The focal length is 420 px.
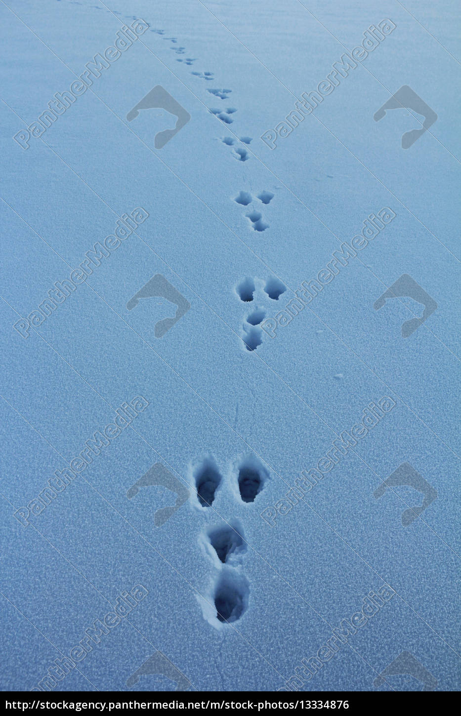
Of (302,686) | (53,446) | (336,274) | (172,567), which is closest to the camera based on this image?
(302,686)

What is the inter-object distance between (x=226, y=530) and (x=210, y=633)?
0.23m

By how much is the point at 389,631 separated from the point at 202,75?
3999 mm

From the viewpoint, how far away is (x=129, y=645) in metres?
0.86

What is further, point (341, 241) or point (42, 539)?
point (341, 241)

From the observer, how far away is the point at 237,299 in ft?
5.43

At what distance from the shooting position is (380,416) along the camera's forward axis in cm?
130

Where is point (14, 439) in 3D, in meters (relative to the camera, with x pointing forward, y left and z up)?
(1.22, 0.63, -0.24)

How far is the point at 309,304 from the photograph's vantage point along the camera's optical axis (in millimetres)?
1641

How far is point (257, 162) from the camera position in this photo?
2.50 metres

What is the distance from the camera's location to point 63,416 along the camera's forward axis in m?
1.28

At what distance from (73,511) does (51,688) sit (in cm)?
36

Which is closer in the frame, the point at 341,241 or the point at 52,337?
the point at 52,337

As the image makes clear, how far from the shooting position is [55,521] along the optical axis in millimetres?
1045

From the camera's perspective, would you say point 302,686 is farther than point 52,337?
No

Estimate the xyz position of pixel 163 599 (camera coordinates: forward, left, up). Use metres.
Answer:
(0.92, 0.15, -0.53)

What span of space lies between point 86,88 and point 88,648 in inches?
144

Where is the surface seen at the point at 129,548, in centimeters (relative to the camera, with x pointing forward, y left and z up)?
(99, 24, -45)

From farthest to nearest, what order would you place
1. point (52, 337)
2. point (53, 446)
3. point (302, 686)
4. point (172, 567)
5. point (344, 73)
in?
point (344, 73), point (52, 337), point (53, 446), point (172, 567), point (302, 686)

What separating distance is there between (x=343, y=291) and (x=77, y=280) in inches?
42.8

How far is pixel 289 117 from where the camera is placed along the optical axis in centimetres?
294

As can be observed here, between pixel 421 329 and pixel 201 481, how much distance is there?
100 centimetres

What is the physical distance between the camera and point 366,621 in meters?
0.90
